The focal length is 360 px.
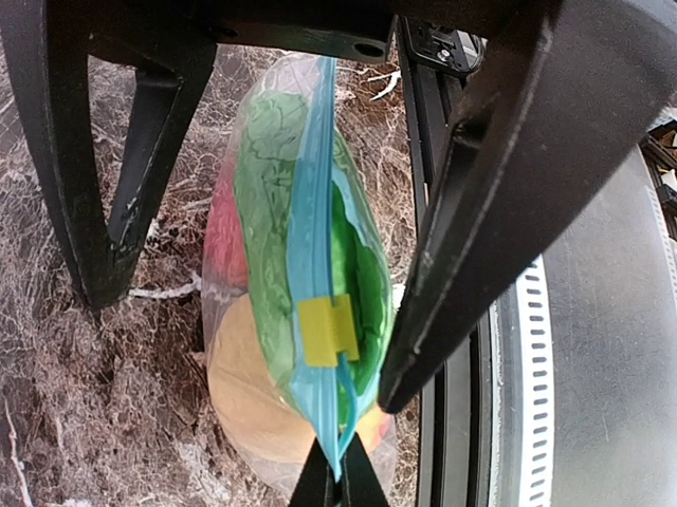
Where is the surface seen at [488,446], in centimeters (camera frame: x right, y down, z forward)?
(10.7, 12.9, 20.5)

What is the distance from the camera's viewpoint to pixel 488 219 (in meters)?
0.04

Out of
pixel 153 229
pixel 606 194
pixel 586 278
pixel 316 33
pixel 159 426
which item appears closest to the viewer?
pixel 316 33

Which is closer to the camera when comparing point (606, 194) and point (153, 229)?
point (153, 229)

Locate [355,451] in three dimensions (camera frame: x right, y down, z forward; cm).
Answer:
(0.6, 4.7, 7.8)

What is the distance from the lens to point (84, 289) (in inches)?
2.69

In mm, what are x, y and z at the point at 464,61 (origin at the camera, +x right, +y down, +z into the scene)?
(142, -203, 326)

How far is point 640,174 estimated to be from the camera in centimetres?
42.1

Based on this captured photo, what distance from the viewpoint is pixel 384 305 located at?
8.9 centimetres

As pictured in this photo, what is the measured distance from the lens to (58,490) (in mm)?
126

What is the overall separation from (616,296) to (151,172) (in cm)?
41.1

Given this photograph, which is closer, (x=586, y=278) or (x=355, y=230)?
(x=355, y=230)

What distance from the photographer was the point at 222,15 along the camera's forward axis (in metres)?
0.08

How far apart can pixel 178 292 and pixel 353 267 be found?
13.1 centimetres

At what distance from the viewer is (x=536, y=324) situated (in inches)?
9.78

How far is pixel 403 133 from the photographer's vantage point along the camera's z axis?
27.0 centimetres

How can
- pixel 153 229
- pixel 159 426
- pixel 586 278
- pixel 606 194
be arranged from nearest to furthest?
pixel 159 426, pixel 153 229, pixel 586 278, pixel 606 194

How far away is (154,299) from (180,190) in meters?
0.07

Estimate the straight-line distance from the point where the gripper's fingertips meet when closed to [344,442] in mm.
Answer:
23

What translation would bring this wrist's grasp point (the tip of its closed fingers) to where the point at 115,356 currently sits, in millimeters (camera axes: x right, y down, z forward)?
(-114, -1, 70)

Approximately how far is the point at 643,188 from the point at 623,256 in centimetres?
19.9

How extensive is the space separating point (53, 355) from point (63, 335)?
0.043 feet

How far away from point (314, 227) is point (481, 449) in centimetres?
21.0

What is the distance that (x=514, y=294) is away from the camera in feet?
0.82

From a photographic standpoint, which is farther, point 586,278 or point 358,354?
point 586,278

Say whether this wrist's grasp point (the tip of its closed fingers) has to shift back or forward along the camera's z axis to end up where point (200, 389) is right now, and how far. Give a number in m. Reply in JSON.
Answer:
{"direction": "forward", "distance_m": 0.079}

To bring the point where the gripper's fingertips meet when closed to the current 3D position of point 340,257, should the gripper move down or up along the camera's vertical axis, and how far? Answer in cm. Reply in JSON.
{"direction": "up", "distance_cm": 5.4}
